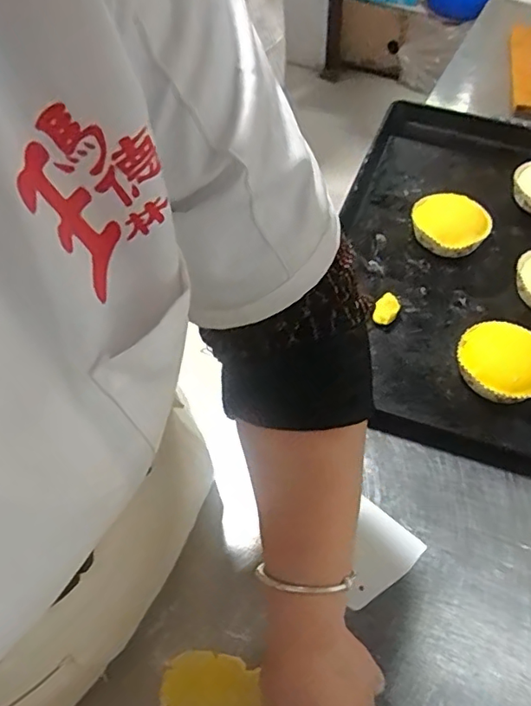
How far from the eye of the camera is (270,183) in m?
0.260

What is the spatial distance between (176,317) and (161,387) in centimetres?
3.2

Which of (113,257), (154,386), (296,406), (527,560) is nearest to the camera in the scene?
(113,257)

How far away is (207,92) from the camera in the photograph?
0.229 metres

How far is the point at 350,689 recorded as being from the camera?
0.352 meters

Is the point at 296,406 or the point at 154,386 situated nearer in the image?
the point at 154,386

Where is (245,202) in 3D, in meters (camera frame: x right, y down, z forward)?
(-0.008, -0.066, 0.257)

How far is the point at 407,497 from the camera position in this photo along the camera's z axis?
0.526 m

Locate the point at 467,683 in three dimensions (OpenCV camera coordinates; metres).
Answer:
(0.170, 0.280, 0.410)

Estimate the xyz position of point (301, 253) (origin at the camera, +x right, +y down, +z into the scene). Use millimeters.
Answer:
(20, -52, 299)

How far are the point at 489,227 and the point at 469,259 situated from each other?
0.174 feet

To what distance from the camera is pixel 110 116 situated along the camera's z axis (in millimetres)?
190

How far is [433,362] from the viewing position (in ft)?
2.077

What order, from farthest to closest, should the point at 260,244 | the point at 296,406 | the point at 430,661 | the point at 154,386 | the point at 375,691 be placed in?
the point at 430,661 → the point at 375,691 → the point at 296,406 → the point at 260,244 → the point at 154,386

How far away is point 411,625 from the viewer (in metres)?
0.444

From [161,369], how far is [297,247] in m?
0.107

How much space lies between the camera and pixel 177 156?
23.1 cm

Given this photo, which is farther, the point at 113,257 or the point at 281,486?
the point at 281,486

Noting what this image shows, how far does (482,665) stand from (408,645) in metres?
0.065

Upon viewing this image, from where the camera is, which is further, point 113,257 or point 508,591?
point 508,591

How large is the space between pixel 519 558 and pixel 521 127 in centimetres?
70.8

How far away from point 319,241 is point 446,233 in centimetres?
54.4

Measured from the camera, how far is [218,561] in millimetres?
483
